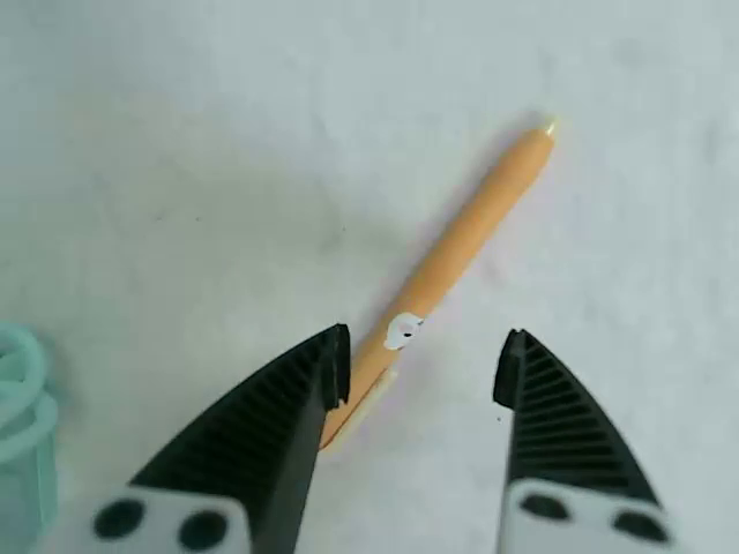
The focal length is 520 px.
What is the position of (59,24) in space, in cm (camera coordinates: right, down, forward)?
(-9.1, -7.4, 15.7)

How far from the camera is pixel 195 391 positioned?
194mm

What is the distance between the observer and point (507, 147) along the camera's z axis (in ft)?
0.50

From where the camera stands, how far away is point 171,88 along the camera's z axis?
6.25 inches

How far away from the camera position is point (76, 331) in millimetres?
192

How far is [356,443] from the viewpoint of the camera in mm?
190

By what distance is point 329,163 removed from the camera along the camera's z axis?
0.16 metres

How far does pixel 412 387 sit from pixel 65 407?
0.445ft

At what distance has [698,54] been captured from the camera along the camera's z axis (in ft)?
0.47

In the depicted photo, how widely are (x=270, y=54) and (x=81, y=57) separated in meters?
0.06

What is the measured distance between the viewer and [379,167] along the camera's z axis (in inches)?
6.30

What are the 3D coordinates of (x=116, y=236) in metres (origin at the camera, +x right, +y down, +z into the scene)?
(-0.084, -0.012, 0.177)

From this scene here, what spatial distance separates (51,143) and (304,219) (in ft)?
0.28

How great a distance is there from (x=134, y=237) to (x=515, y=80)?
13.0 centimetres

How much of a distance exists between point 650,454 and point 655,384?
0.03 meters

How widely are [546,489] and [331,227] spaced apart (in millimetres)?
105

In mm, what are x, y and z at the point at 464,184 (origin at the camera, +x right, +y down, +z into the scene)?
(30, -26, 158)

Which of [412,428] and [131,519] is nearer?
[131,519]

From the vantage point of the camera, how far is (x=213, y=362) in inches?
7.42

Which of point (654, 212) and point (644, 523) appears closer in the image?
point (644, 523)

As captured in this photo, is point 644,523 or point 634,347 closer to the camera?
point 644,523
